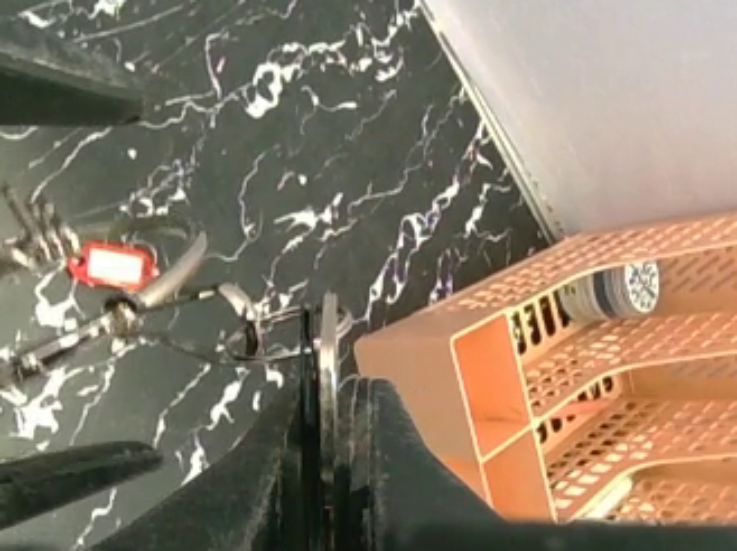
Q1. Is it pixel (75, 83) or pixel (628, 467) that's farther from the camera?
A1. pixel (628, 467)

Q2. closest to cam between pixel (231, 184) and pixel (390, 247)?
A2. pixel (231, 184)

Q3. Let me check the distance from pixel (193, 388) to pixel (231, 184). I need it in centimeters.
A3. 12.6 cm

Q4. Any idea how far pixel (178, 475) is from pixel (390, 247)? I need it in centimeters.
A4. 23.2 cm

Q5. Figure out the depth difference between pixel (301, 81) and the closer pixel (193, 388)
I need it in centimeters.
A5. 8.0 cm

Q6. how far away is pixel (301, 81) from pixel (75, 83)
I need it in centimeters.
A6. 46.4 cm

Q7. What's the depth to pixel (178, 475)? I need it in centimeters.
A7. 49.6 cm

